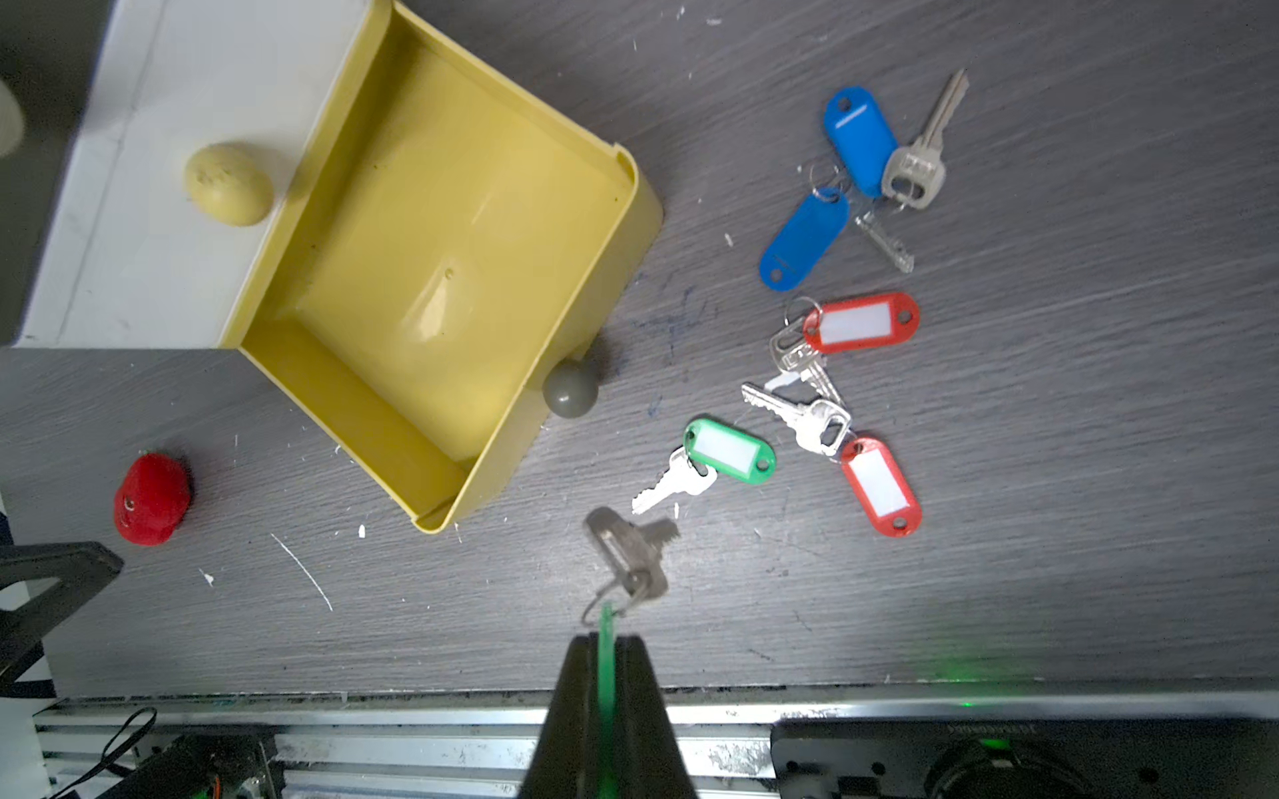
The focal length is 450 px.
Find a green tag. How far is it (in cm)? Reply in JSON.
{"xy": [717, 445], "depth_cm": 23.6}
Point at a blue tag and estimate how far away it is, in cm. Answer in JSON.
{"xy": [819, 220], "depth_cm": 21.0}
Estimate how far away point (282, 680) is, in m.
0.379
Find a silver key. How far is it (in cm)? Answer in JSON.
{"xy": [681, 481], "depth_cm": 24.7}
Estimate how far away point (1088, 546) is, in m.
0.192
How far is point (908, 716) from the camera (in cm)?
22.1
